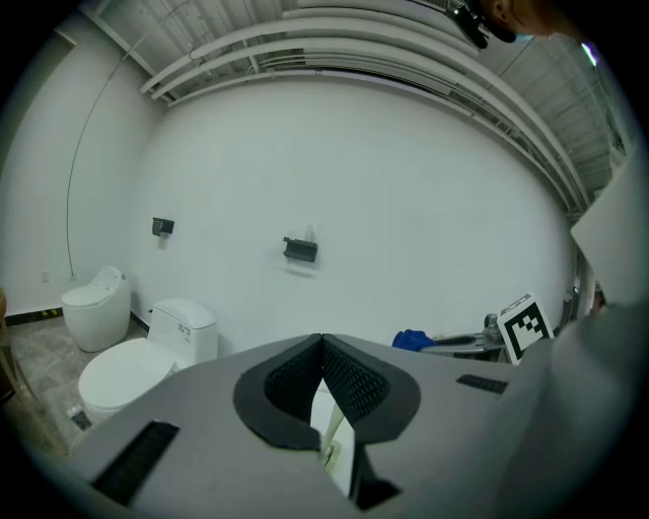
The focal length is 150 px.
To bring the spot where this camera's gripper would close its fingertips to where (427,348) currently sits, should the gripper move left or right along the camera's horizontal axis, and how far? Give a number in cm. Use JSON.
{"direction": "right", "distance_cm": 15.2}

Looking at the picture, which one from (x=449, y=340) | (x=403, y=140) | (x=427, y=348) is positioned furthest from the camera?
(x=403, y=140)

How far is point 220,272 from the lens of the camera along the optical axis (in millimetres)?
838

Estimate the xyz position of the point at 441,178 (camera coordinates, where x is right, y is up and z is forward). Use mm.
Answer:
(743, 514, 747)

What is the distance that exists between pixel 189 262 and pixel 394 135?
159.3 centimetres

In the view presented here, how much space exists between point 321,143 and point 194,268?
3.751 feet

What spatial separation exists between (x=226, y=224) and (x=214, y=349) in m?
0.721

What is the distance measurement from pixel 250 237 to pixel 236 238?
0.315ft

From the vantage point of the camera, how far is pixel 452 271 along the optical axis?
75.7cm

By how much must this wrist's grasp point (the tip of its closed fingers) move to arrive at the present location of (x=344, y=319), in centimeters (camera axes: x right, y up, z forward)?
(11.0, -26.9, 69.0)

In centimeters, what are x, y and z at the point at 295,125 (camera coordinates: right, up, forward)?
(-17.5, 87.9, 78.9)

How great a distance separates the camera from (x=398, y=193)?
767mm

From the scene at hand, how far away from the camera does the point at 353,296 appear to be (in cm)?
79.5

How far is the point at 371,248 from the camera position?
784mm

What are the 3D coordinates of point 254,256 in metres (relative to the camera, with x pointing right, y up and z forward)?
(-0.389, 0.022, 0.823)

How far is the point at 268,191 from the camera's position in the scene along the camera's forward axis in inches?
31.87

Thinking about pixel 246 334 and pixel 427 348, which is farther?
pixel 246 334

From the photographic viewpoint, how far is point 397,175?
2.507ft

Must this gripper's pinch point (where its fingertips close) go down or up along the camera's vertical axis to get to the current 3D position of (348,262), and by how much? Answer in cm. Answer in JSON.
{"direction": "up", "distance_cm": 4.7}

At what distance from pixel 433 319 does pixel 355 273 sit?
0.572m

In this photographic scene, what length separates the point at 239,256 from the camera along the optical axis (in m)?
0.829

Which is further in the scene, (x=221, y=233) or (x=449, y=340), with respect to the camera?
(x=221, y=233)

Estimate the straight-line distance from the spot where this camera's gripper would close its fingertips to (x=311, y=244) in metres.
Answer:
0.625

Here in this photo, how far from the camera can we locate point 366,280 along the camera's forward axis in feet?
2.590

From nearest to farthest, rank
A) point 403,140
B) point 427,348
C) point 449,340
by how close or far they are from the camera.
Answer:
point 427,348
point 449,340
point 403,140

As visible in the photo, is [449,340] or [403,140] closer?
[449,340]

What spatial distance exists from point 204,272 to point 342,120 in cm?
132.4
